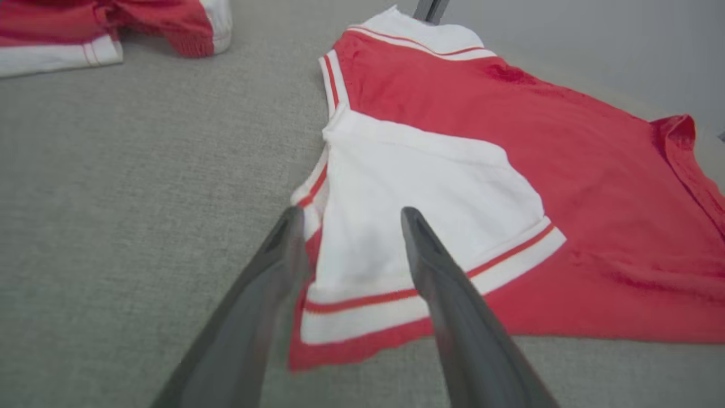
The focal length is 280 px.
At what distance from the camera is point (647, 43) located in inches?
25.03

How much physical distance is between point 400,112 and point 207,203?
0.454 ft

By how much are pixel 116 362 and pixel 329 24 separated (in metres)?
0.30

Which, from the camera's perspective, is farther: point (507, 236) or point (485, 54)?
point (485, 54)

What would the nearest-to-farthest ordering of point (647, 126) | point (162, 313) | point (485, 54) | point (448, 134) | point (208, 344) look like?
point (208, 344), point (162, 313), point (448, 134), point (485, 54), point (647, 126)

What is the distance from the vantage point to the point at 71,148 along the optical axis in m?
0.14

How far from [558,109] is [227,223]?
1.015ft

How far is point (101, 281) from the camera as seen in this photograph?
0.364 feet

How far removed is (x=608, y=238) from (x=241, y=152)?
24.5 cm

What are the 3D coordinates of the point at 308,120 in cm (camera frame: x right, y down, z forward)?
(-3.5, -5.1, 18.3)

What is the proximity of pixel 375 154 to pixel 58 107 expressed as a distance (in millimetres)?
185

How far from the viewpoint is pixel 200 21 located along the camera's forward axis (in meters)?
0.17

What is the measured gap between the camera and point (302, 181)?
157 millimetres

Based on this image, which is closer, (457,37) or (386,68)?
(386,68)

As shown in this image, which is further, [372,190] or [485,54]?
[485,54]

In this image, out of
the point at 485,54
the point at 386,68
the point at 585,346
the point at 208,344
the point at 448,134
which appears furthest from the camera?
the point at 485,54

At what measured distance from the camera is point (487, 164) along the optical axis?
0.609 ft

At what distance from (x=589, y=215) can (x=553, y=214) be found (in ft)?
0.11

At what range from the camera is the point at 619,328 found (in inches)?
6.05

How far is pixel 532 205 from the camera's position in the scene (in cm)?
17.3

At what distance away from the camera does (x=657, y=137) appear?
302 mm

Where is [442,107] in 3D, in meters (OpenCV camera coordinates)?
(0.063, -0.071, 0.218)

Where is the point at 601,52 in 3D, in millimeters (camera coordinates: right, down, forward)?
(601, -365, 665)
